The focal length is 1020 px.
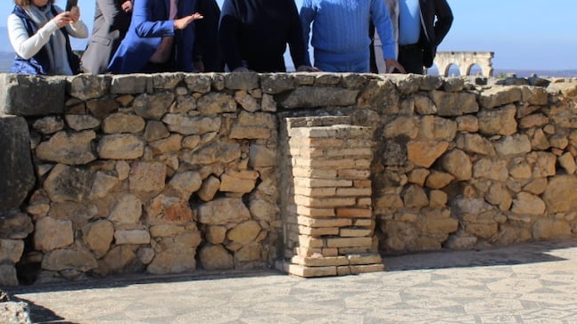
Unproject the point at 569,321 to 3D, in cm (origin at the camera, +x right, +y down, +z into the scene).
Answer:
(161, 92, 588)

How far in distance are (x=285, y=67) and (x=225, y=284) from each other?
1962 mm

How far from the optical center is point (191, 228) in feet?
24.5

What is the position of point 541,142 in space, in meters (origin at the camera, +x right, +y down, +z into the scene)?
(2.10, -0.16, 8.49)

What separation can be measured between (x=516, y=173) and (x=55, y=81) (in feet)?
12.5

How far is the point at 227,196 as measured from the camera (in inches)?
299

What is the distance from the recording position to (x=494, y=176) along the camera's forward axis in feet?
27.4

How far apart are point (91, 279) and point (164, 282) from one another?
0.54 metres

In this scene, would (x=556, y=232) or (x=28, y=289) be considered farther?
(x=556, y=232)

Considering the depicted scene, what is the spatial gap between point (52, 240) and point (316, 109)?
2.18m

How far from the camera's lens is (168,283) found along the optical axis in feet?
23.2

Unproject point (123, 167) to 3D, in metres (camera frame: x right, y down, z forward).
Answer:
(-1.18, 0.04, 7.25)

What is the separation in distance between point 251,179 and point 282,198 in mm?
271

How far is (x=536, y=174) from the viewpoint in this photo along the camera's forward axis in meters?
8.48

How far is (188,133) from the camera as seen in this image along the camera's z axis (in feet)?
24.2

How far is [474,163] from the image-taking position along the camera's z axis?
8.30 m

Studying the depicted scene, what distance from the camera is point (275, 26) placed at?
783 centimetres

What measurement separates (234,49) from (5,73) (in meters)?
1.75

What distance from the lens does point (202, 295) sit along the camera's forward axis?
6.66m

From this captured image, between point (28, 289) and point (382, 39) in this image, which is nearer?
point (28, 289)

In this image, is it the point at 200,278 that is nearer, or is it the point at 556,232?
the point at 200,278
